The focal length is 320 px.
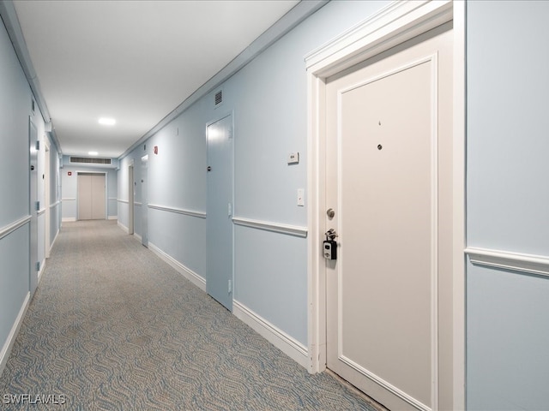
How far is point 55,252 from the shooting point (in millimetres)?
6629

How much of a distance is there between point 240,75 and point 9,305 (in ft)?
9.15

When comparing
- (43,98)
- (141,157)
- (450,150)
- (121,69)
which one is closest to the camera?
(450,150)

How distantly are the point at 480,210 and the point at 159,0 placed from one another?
235 centimetres

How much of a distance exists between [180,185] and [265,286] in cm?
292

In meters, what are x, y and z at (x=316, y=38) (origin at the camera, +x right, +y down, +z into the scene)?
(0.29, -1.12, 2.16)

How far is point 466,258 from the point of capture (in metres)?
1.34

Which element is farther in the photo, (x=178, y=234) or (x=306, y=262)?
(x=178, y=234)

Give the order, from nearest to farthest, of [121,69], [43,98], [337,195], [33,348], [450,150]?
[450,150] → [337,195] → [33,348] → [121,69] → [43,98]

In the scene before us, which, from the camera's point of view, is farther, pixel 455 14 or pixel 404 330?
pixel 404 330

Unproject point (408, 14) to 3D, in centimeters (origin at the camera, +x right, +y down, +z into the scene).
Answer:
(65, -93, 155)

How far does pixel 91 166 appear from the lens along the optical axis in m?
13.3

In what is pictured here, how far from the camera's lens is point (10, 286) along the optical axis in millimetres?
2600

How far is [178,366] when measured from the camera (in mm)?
2291

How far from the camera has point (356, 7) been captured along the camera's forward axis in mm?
1848

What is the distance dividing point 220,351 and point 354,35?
240 centimetres

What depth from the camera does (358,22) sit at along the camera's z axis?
1.82m

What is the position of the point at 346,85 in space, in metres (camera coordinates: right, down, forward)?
(0.46, -0.77, 2.05)

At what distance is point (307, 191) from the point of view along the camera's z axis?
7.33 ft

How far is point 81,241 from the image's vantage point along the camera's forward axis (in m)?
8.12

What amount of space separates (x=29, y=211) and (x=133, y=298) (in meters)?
1.51

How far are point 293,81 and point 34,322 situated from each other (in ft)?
10.6

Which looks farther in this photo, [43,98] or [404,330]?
[43,98]
